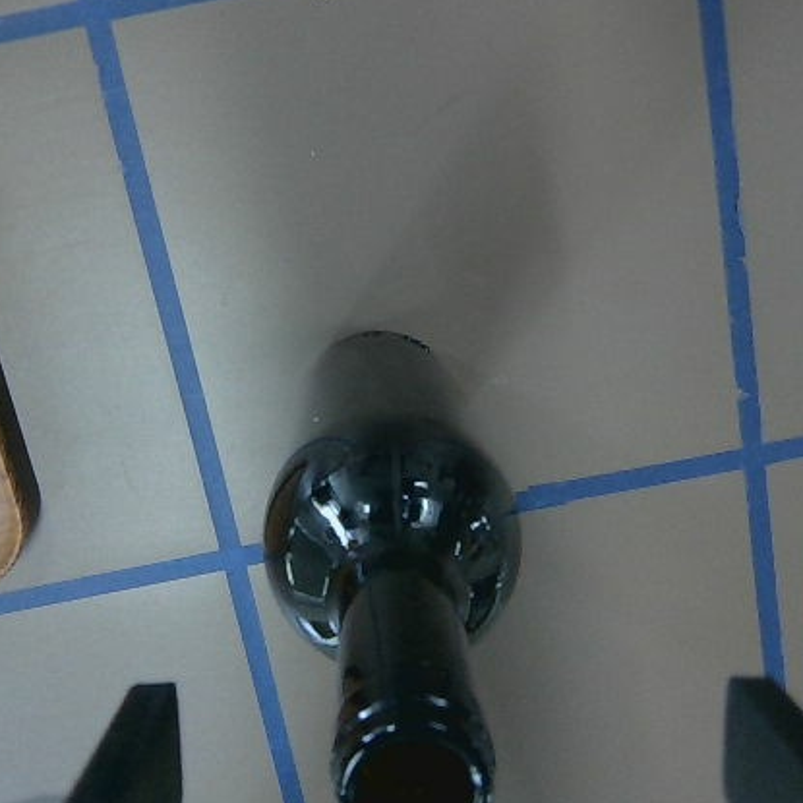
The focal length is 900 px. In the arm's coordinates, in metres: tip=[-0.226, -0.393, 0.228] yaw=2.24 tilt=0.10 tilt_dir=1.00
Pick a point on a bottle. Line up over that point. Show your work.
Bottle: pixel (391, 527)
Spot straight below the gripper: (442, 683)
Gap right in the image ≈ -0.007 m
Gap up in the image ≈ 0.008 m
Image right, in the arm's axes = (cos(yaw), sin(yaw)) = (cos(2.24), sin(2.24)) = (-0.620, 0.784)
Image up, in the arm's axes = (-sin(yaw), cos(yaw)) = (-0.784, -0.620)
Move = gap right × image right + gap up × image up = -0.007 × (-0.620, 0.784) + 0.008 × (-0.784, -0.620) = (-0.002, -0.010) m
Target = tip + move = (-0.226, -0.393) + (-0.002, -0.010) = (-0.228, -0.403) m
Distance to move = √((-0.002)² + (-0.010)²) = 0.010 m
Already lined up (within 0.02 m)? 0.010 < 0.02, so yes
